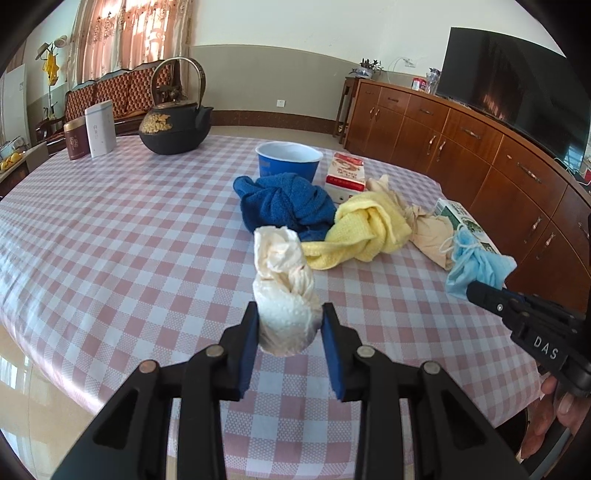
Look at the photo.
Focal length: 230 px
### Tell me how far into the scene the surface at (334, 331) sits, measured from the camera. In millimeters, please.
Depth: 88 mm.

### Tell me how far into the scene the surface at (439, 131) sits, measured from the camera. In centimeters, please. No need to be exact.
Depth: 92 cm.

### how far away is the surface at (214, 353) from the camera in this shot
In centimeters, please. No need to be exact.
About 7 cm.

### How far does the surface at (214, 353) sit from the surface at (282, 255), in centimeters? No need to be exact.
approx 6 cm

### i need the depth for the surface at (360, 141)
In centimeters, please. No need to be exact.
It's about 178 cm away.

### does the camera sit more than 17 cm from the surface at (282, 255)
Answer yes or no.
no

